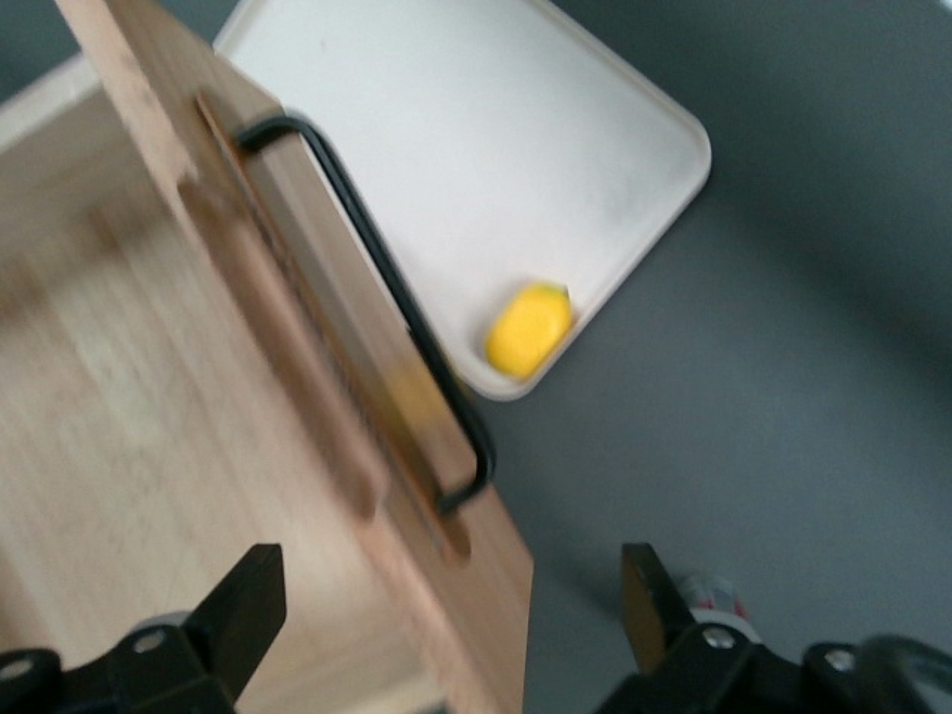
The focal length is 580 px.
A hand sweeping in sideways from the right side of the frame would come level with which one first, the lemon at pixel (533, 323) or the handle at pixel (275, 127)?
A) the lemon
B) the handle
A

Would it be a mistake to describe the handle at pixel (275, 127) as being to the left of the lemon at pixel (533, 323) in this photo?
A) no
B) yes
A

If a sensor reports each object's distance from the lens in meters, which reading would be lower, the handle at pixel (275, 127) or the lemon at pixel (533, 323)?
A) the handle
B) the lemon
A

Scanning the photo bottom row first and moving up, which gets encountered later, the lemon at pixel (533, 323) or the handle at pixel (275, 127)?
A) the handle
B) the lemon
A

